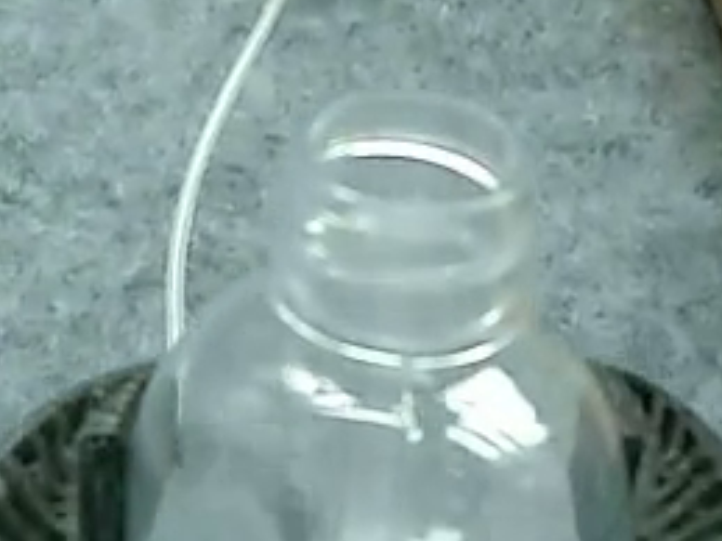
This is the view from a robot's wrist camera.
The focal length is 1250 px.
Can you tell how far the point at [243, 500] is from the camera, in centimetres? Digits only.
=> 11.8
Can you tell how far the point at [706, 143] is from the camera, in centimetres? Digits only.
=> 24.5
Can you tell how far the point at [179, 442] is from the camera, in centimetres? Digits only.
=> 11.8
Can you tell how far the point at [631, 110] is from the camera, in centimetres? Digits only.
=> 24.6
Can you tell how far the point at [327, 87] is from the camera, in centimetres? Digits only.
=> 24.5
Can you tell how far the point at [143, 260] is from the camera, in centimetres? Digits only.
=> 23.1
